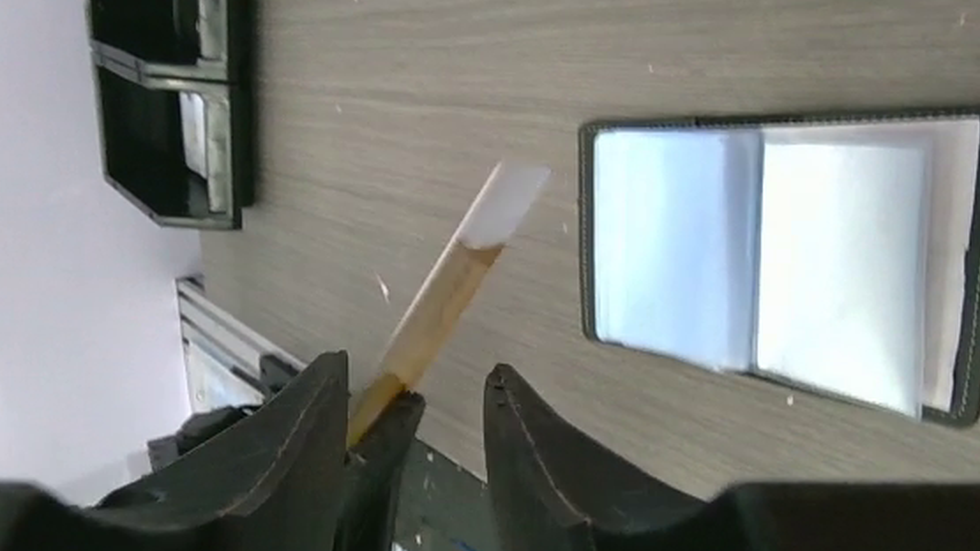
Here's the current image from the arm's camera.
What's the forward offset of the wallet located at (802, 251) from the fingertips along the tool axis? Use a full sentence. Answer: For the fingertips to be even with the wallet located at (802, 251), the arm must advance 3.5 in.
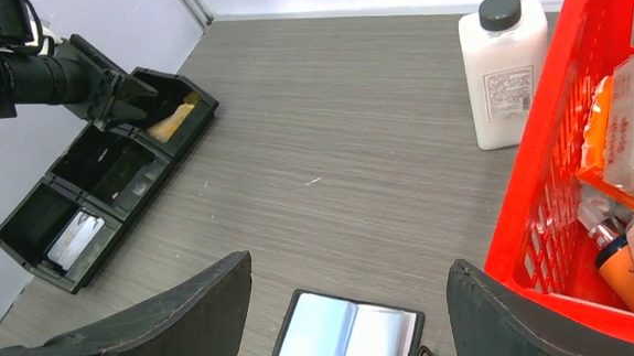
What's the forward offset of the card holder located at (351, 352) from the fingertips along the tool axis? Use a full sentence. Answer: For the fingertips to be even with the card holder located at (351, 352), the arm must advance 3.7 in.
